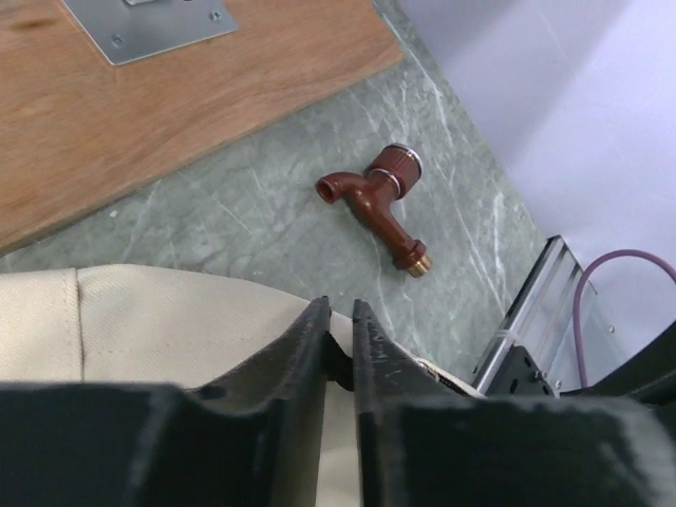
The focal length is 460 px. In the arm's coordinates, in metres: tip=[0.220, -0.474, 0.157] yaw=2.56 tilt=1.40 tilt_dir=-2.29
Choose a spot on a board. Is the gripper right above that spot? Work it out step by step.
Board: pixel (72, 116)
Where the gripper would land: (192, 373)
Offset right in the picture ≈ -0.089 m
Offset up in the picture ≈ 0.116 m
Picture right, in the arm's axes = (cos(yaw), sin(yaw)) = (cos(2.56), sin(2.56)) = (-0.836, 0.549)
Picture up, in the arm's axes = (-sin(yaw), cos(yaw)) = (-0.549, -0.836)
Move = offset right × picture right + offset up × picture up = -0.089 × (-0.836, 0.549) + 0.116 × (-0.549, -0.836) = (0.011, -0.146) m
New position = tip + move = (0.220, -0.474) + (0.011, -0.146) = (0.231, -0.620) m
Length of the move = √(0.011² + (-0.146)²) = 0.146 m
Lined up (within 0.02 m)? 0.146 ≥ 0.02, so no
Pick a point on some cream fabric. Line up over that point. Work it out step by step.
Cream fabric: pixel (125, 317)
Where the gripper would land: (192, 373)
Offset right in the picture ≈ -0.048 m
Offset up in the picture ≈ 0.006 m
Picture right, in the arm's axes = (cos(yaw), sin(yaw)) = (cos(2.56), sin(2.56)) = (-0.836, 0.549)
Picture up, in the arm's axes = (-sin(yaw), cos(yaw)) = (-0.549, -0.836)
Move = offset right × picture right + offset up × picture up = -0.048 × (-0.836, 0.549) + 0.006 × (-0.549, -0.836) = (0.037, -0.031) m
New position = tip + move = (0.220, -0.474) + (0.037, -0.031) = (0.257, -0.505) m
Length of the move = √(0.037² + (-0.031)²) = 0.048 m
Lined up before the move (within 0.02 m)? 0.048 ≥ 0.02, so no
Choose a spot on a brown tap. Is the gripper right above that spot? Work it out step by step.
Brown tap: pixel (375, 201)
Where the gripper would land: (192, 373)
Offset right in the picture ≈ 0.105 m
Offset up in the picture ≈ 0.139 m
Picture right, in the arm's axes = (cos(yaw), sin(yaw)) = (cos(2.56), sin(2.56)) = (-0.836, 0.549)
Picture up, in the arm's axes = (-sin(yaw), cos(yaw)) = (-0.549, -0.836)
Move = offset right × picture right + offset up × picture up = 0.105 × (-0.836, 0.549) + 0.139 × (-0.549, -0.836) = (-0.164, -0.059) m
New position = tip + move = (0.220, -0.474) + (-0.164, -0.059) = (0.056, -0.533) m
Length of the move = √((-0.164)² + (-0.059)²) = 0.174 m
Lined up (within 0.02 m)? 0.174 ≥ 0.02, so no
